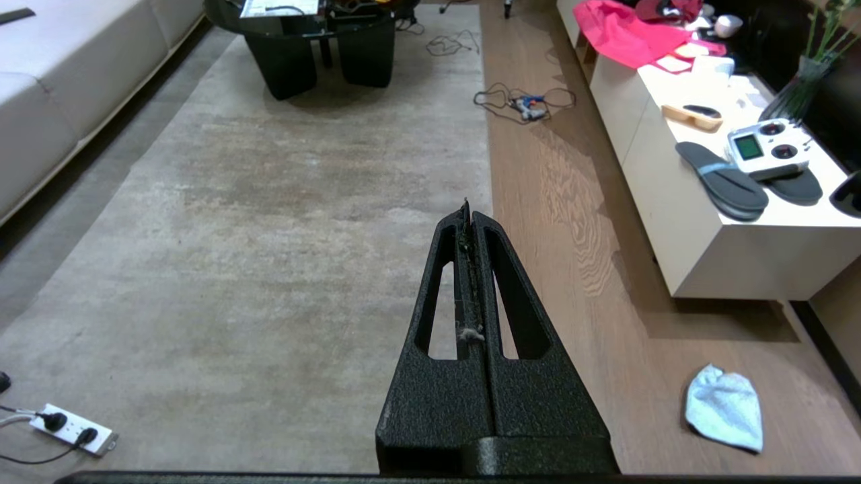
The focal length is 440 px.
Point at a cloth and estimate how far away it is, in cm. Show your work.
Position in the image: (724, 407)
Opposite edges: (717, 442), (739, 373)
Apparent size = √((739 - 717)² + (442 - 373)²) = 72 px
Physical size ≈ 18.4 cm
Distance from the camera = focal length · physical size / apparent size = 440 · 18.4 / 72 = 112.4 cm
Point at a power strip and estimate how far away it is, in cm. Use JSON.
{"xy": [70, 427], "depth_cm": 104.8}
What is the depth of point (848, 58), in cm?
116.5
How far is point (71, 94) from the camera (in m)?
1.588
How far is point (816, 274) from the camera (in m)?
1.119
